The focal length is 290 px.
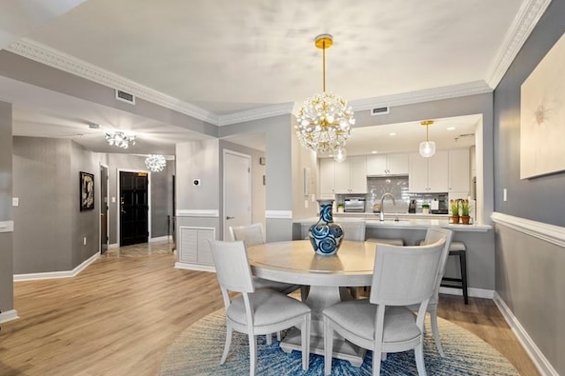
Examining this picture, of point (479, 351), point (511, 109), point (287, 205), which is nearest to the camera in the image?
point (479, 351)

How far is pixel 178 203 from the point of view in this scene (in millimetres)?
5246

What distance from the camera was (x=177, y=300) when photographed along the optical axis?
11.4 ft

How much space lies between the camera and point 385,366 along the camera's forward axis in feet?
6.68

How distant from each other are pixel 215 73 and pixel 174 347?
268cm

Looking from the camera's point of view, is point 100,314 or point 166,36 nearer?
point 166,36

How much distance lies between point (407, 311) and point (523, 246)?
1.29 metres

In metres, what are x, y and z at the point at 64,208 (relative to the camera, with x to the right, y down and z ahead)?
(-3.66, 0.35, 4.92)

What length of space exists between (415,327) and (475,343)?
3.56ft

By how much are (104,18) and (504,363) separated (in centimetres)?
387

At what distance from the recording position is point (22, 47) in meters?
2.50

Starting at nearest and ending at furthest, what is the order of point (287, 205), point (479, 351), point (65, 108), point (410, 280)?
1. point (410, 280)
2. point (479, 351)
3. point (65, 108)
4. point (287, 205)

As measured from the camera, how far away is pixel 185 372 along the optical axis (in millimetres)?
1993

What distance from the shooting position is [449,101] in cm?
364

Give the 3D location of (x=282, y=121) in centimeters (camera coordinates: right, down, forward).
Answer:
(0, -99, 431)

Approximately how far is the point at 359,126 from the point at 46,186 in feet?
16.7

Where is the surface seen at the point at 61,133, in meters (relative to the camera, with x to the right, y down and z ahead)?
(-3.44, -0.84, 4.57)

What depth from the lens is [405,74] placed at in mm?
3185

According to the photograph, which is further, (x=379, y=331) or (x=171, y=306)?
(x=171, y=306)

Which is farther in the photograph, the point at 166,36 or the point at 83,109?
the point at 83,109

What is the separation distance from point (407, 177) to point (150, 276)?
5641 millimetres

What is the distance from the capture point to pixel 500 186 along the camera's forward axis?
3043 millimetres

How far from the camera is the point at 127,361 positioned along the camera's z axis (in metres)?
2.18
